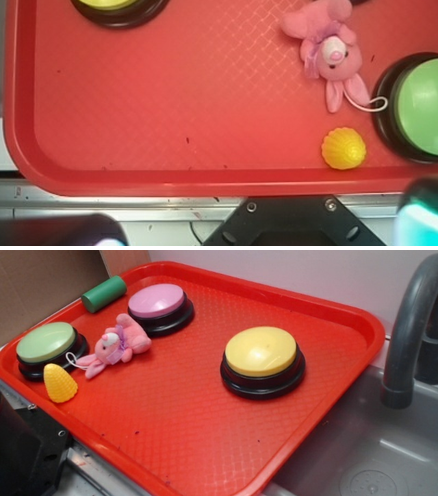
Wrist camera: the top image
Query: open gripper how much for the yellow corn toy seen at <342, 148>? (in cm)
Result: 3.7 cm
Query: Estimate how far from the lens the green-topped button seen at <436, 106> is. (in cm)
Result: 27.8 cm
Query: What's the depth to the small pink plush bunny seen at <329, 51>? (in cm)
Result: 28.3 cm
